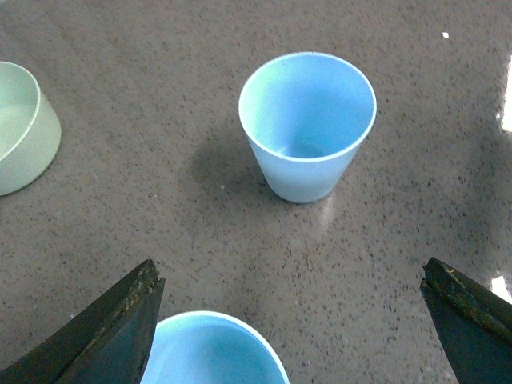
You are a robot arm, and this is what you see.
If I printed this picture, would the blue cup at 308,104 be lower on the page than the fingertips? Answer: no
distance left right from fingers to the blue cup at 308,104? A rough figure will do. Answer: 3 centimetres right
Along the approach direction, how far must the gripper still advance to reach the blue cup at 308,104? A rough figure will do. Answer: 14 centimetres
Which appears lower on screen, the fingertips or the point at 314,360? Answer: the point at 314,360
